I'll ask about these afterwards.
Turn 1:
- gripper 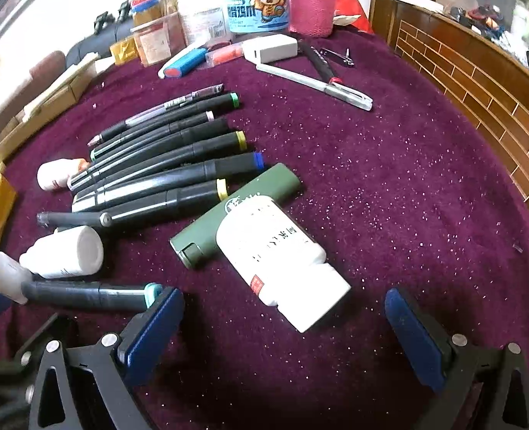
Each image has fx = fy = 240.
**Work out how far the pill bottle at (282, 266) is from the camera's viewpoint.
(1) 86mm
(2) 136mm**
(1) 86mm

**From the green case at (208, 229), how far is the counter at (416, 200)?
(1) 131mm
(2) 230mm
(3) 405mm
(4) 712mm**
(1) 131mm

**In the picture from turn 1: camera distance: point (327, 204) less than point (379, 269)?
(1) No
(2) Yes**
(1) No

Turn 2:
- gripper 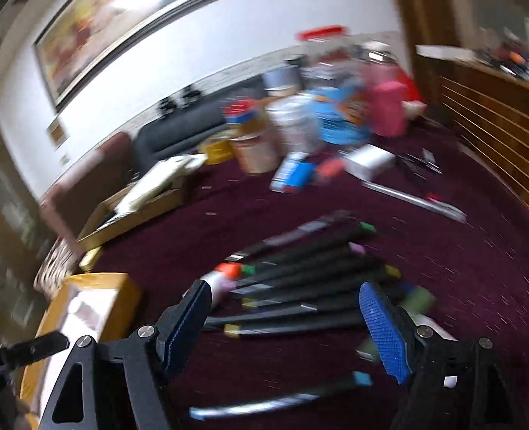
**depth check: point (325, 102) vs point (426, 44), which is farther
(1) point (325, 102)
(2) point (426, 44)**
(2) point (426, 44)

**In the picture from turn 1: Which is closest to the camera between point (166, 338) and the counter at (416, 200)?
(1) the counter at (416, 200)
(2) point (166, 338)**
(2) point (166, 338)

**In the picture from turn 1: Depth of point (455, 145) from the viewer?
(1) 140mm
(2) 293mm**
(1) 140mm

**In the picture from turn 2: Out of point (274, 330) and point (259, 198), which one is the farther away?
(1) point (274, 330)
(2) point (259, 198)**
(2) point (259, 198)

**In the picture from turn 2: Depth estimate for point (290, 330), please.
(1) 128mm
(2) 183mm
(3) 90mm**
(2) 183mm

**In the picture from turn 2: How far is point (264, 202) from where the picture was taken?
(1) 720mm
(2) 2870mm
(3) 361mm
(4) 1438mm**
(3) 361mm

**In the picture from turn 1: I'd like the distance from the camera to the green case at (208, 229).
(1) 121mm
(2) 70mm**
(1) 121mm

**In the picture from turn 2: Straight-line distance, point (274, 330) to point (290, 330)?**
14mm

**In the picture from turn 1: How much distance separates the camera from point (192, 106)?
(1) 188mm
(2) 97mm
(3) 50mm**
(1) 188mm

